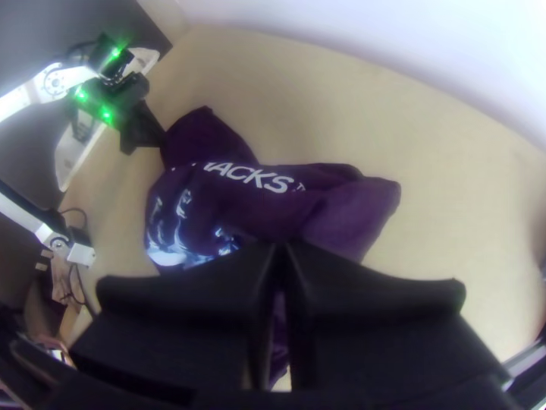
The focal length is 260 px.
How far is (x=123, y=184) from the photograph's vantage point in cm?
52.6

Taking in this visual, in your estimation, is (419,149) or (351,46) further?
(351,46)

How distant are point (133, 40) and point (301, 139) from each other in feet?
5.149

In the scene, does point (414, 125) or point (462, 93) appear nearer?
point (414, 125)

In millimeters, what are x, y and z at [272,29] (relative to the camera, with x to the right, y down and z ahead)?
(-5, -510, 640)

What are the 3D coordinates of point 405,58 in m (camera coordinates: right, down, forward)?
(0.285, -0.307, 0.442)

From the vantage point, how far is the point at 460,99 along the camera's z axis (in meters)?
0.425

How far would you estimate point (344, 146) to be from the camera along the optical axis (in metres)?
0.373

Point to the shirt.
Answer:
(244, 202)

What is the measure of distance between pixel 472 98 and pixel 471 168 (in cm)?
24.0

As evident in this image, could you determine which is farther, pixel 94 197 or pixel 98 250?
pixel 94 197

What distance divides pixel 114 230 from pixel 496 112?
86.3 cm

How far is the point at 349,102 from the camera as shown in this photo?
1.284 feet

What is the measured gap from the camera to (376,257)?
31.4 centimetres

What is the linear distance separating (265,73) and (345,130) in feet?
0.712

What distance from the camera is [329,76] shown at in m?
0.421

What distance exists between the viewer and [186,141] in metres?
0.448

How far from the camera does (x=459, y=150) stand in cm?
30.6
